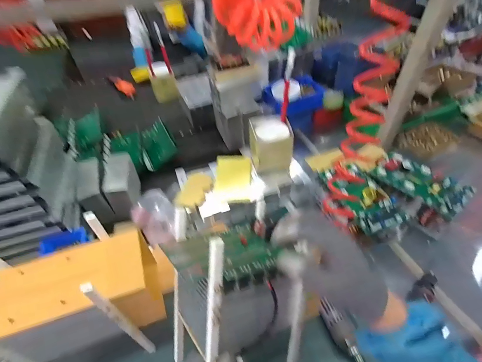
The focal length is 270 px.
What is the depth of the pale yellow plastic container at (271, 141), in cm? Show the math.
Opposite edges: (270, 115), (270, 173)
Physical size ≈ 16.6 cm
Apparent size = 173 - 115 = 58 px
Depth = focal length × physical size / apparent size = 270 × 16.6 / 58 = 77.3 cm
